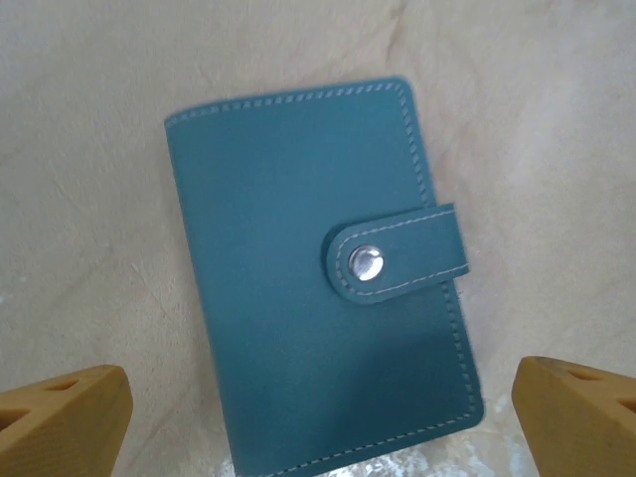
Q: Which is the closer of the two, the silver snap at x=366, y=262 or the spot at x=504, y=54? Return JSON.
A: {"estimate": "silver snap at x=366, y=262"}
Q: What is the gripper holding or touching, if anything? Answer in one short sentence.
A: The gripper isn't holding or touching anything.
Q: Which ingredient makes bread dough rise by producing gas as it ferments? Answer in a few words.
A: Yeast
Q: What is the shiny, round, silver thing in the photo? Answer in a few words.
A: A metal snap button
Q: What is the distance between the camera and the card holder at x=318, y=278? In m, please. Return JSON.
A: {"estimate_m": 0.108}
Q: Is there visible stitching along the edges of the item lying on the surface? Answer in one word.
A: Yes
